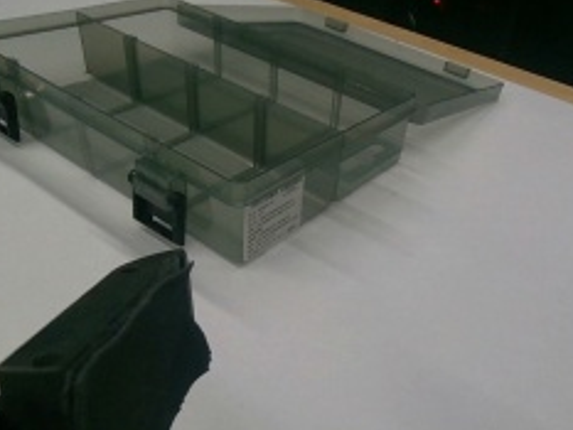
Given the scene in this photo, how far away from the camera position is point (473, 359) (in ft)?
0.624

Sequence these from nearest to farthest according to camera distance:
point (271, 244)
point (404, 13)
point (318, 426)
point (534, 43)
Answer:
point (318, 426) → point (271, 244) → point (534, 43) → point (404, 13)

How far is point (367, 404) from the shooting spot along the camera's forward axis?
0.173m

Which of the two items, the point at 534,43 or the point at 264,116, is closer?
the point at 264,116

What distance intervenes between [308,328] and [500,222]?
0.125 metres

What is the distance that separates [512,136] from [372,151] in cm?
13.4

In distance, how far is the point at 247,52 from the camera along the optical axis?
0.348m

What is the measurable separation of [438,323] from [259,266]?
77 mm

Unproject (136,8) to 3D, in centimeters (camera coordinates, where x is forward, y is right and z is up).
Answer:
(36.3, -9.3, 13.0)

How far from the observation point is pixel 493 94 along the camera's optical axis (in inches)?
14.74

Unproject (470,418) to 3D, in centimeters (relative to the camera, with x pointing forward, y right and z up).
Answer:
(16.9, 6.2, -6.9)

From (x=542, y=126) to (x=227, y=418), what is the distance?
30.2 cm

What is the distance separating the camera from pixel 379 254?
0.777 ft

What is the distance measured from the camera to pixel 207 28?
36.4 cm

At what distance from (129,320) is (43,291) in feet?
0.506

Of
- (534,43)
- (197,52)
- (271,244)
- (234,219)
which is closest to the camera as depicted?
(234,219)

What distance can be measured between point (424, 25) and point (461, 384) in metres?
1.869

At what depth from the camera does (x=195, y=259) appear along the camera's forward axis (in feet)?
0.746

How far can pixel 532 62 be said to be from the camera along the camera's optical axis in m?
1.592

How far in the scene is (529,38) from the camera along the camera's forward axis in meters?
1.561

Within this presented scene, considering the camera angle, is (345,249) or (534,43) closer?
(345,249)

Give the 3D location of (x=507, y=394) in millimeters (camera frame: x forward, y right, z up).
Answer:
(178, 78, -64)
